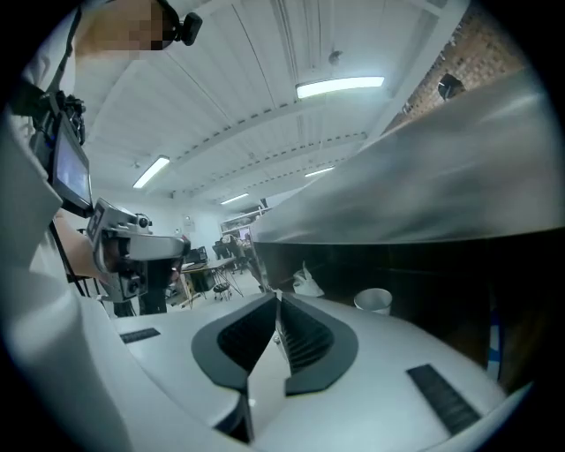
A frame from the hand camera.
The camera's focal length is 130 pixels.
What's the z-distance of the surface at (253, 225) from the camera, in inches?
I'd estimate 20.0 inches.

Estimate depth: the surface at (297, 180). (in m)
Looks like 4.011 metres.

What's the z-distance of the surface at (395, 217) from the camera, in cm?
8.3 centimetres.

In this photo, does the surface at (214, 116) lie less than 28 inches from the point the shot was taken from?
no

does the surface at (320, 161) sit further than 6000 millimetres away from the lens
no

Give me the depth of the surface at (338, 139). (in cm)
Somewhere near 275.7 centimetres.

